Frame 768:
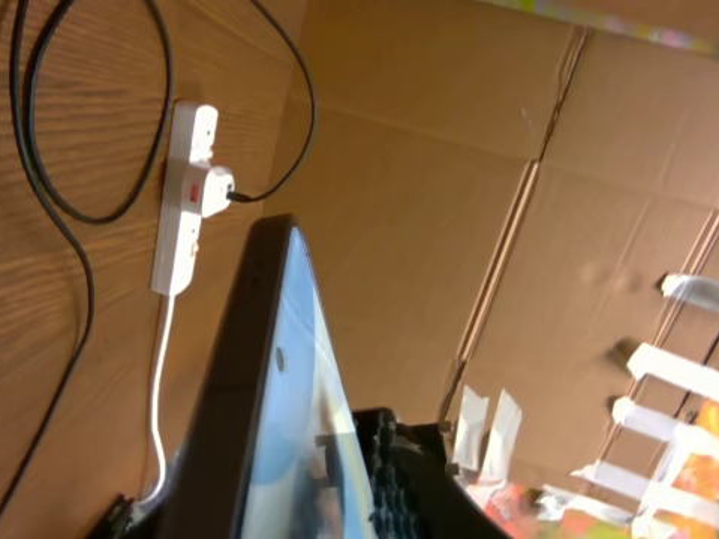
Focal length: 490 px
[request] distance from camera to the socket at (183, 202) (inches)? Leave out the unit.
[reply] 18.5
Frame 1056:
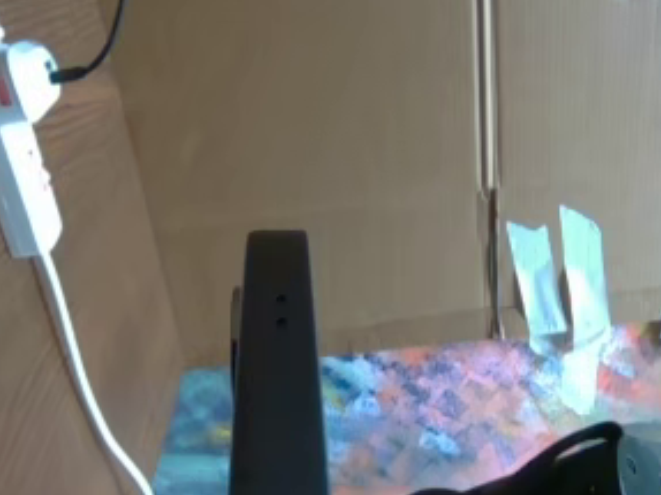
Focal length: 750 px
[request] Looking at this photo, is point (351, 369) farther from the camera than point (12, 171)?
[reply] Yes
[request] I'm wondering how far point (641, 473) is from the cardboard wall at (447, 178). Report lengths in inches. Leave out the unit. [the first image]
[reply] 27.3
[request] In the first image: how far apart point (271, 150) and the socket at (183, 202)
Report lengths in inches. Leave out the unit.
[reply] 15.8
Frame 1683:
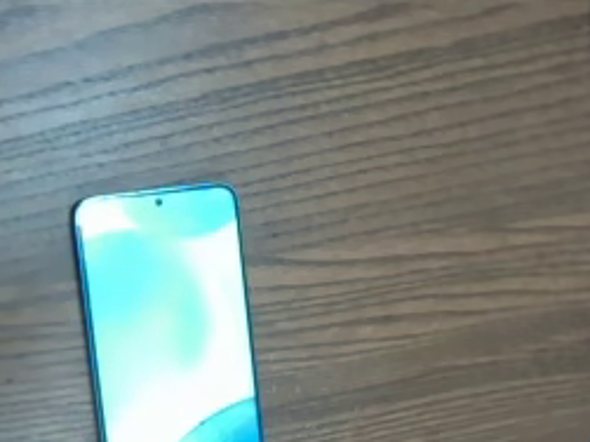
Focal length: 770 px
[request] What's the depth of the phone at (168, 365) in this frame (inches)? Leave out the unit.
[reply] 13.3
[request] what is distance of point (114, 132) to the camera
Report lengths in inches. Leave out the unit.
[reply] 13.1
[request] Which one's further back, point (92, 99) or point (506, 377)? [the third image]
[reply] point (506, 377)
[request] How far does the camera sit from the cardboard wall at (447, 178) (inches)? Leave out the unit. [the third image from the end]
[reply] 34.1
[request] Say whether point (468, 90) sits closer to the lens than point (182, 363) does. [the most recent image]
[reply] No
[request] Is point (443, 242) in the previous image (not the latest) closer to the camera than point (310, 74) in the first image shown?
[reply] No
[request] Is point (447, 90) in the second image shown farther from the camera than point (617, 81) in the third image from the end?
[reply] Yes
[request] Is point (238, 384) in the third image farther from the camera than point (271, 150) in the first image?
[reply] No
